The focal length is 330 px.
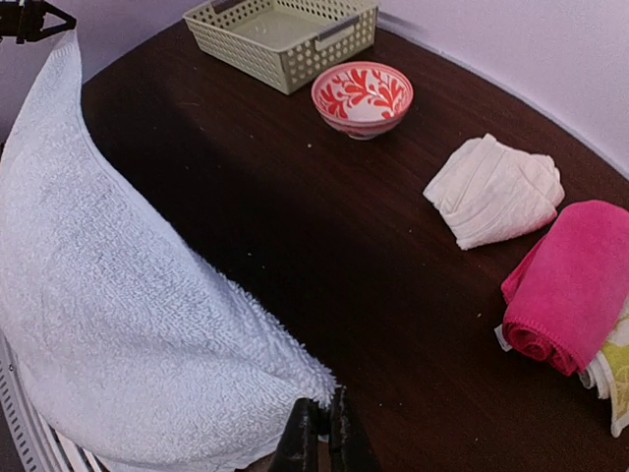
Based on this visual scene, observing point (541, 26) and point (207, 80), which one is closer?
point (541, 26)

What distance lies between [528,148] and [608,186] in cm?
13.0

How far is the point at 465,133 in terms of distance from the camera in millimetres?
377

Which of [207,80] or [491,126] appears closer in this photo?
[491,126]

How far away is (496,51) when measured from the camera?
409 mm

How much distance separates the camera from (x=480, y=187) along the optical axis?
0.954 feet

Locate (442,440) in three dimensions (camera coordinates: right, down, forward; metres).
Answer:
(0.102, 0.171, 0.227)

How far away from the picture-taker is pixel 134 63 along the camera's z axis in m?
0.572

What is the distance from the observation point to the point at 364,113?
0.388 meters

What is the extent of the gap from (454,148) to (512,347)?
0.234 m

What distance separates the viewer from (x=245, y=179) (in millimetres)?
374

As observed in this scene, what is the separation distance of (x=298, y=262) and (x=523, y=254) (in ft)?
0.751

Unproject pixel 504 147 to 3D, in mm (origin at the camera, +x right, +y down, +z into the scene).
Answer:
(199, -92, 312)

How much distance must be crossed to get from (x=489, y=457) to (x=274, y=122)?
441mm

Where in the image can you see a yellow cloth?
(617, 379)

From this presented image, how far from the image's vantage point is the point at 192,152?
0.407 meters

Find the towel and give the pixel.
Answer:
(118, 324)

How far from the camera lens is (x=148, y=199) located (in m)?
0.378

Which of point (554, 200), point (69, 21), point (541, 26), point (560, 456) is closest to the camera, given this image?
point (560, 456)
